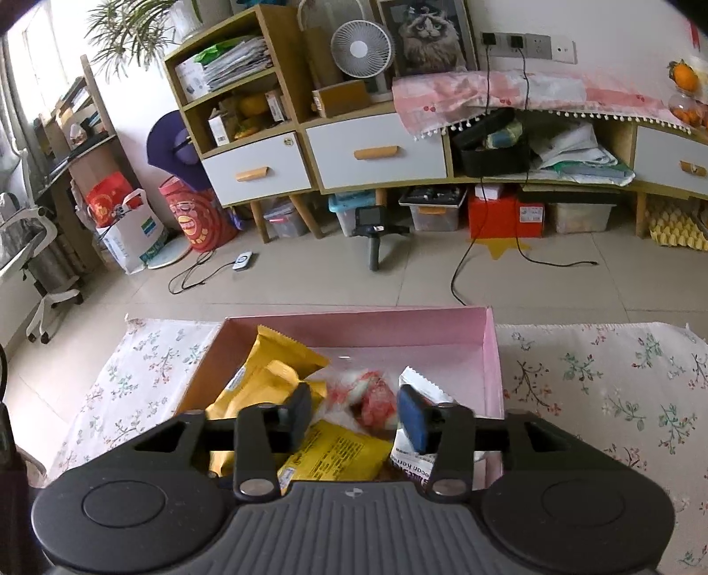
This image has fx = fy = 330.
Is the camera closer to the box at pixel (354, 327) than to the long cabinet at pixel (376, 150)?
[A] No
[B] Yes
B
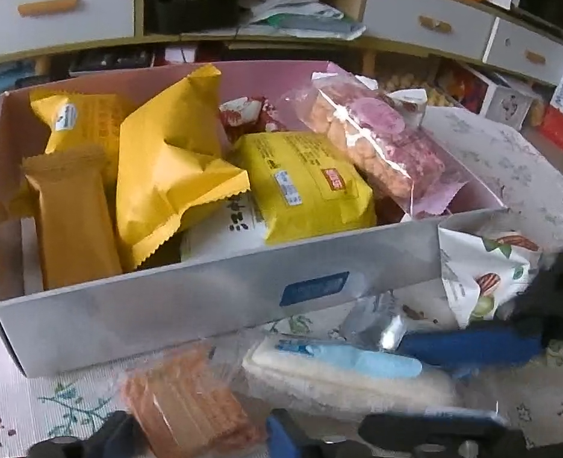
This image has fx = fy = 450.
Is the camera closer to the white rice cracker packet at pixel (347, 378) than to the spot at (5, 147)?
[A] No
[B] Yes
B
